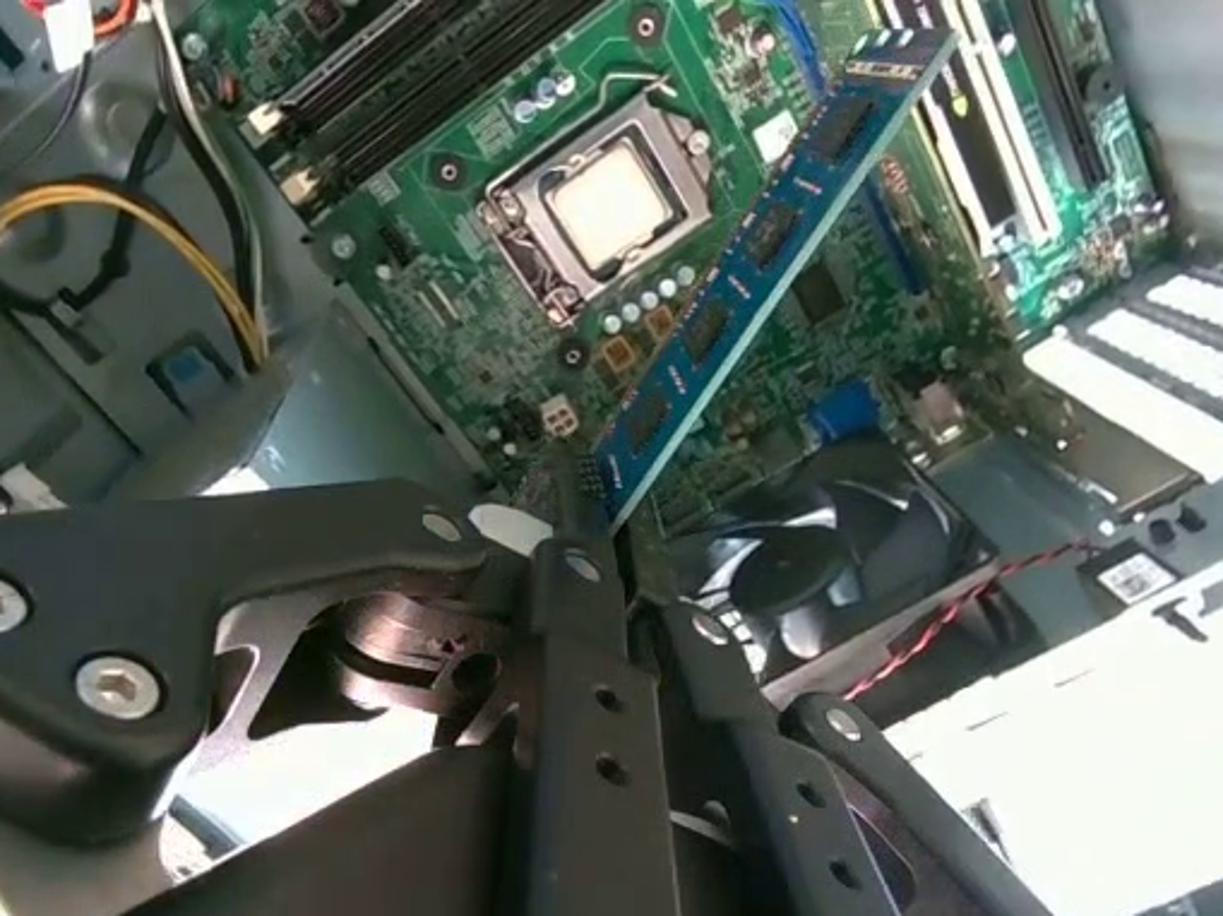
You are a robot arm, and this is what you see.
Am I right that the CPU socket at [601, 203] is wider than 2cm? yes
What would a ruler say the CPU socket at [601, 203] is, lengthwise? about 6.9cm
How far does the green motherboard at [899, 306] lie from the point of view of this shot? about 33.5cm
